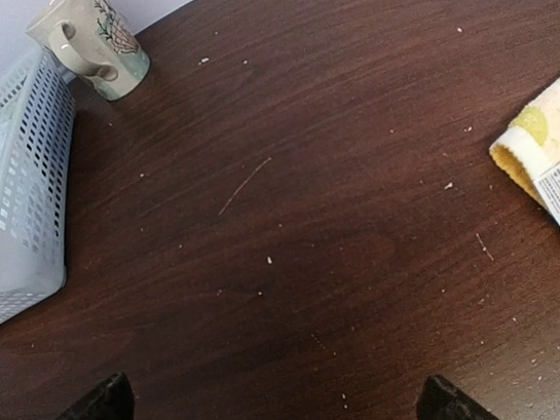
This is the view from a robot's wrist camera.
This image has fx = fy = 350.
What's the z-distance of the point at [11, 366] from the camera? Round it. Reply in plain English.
It's roughly 25 centimeters from the lens.

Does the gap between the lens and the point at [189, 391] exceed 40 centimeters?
no

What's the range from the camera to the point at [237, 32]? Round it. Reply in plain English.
The camera is 34 centimeters from the point at [237, 32].

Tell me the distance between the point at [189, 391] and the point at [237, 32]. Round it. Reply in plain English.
approx 34 centimeters

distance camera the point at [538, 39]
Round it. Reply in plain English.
22 centimeters.

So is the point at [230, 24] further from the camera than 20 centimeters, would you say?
yes

